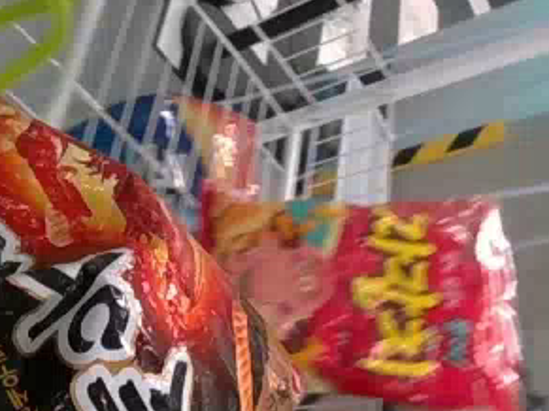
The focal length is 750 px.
**Question:** Range to the point at [378, 355], in cm? Leave out the unit.
**Answer:** 45.5

**Question:** Give me the range from the camera to the point at [68, 91]. (Unit: cm) Leave out the unit.
**Answer:** 45.6

**Question:** How far is it from the point at [378, 149] over to the point at [68, 91], in cm? Leave out the unit.
**Answer:** 184.8

**Question:** What depth would a depth sensor at the camera report for the point at [370, 236], in cm? Leave out the unit.
**Answer:** 49.4

**Question:** From where this photo was taken, how far away is the point at [531, 102], in cm? Leave out the unit.
**Answer:** 221.9

